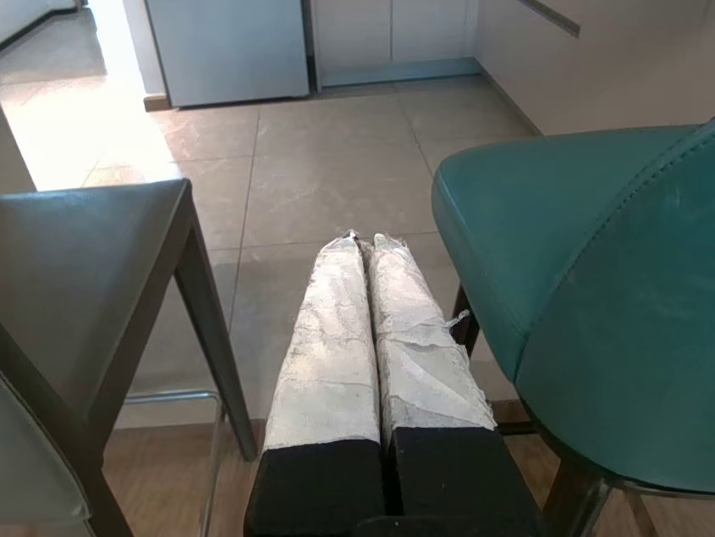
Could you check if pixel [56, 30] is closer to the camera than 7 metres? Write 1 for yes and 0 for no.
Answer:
1
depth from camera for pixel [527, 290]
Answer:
Roughly 41.0 centimetres
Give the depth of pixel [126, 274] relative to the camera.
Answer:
Roughly 50.3 centimetres
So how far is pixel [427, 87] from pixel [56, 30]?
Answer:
Roughly 271.5 centimetres
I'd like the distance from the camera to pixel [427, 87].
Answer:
Roughly 245.5 centimetres
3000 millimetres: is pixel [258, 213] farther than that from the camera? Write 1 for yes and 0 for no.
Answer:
0
